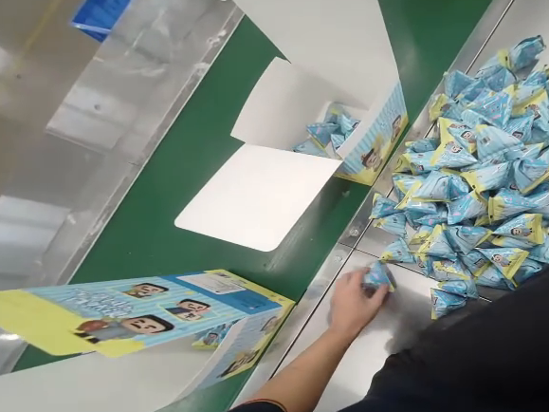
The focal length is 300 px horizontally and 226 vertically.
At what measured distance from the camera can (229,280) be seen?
0.669m

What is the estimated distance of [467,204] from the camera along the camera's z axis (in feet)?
1.246

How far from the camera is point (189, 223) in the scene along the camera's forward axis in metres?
0.546

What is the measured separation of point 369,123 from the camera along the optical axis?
0.483 metres

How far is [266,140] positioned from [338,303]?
39.6 centimetres

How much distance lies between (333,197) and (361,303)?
0.308m

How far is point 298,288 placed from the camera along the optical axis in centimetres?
65.1

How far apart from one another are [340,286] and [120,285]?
0.324 metres

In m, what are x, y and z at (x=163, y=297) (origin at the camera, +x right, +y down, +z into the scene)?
(-0.159, 0.186, 0.528)

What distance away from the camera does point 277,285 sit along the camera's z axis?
27.54 inches

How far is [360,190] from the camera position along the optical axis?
616mm

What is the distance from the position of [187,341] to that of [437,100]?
0.800m

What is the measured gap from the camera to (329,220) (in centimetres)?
65.4

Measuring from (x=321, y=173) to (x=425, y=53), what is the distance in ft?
2.396

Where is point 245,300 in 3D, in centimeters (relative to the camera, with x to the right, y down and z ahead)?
(-5.4, 22.5, 57.2)

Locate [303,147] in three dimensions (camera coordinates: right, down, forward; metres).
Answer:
(0.061, -0.159, 0.670)

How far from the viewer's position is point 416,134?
58.7 centimetres
